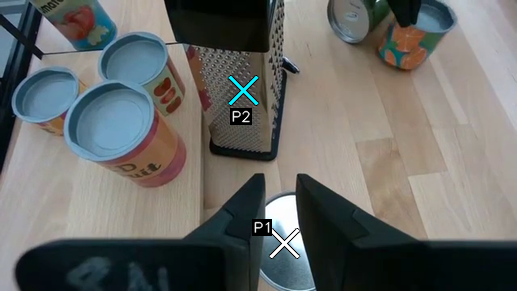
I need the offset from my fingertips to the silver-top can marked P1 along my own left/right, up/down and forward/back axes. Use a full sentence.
Relative to the jaws and in their own frame, the silver-top can marked P1 is 0.7 cm to the right, 7.0 cm down and 4.7 cm forward.
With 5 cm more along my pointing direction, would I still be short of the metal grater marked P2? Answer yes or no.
Yes.
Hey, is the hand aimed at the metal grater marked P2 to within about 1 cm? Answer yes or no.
No.
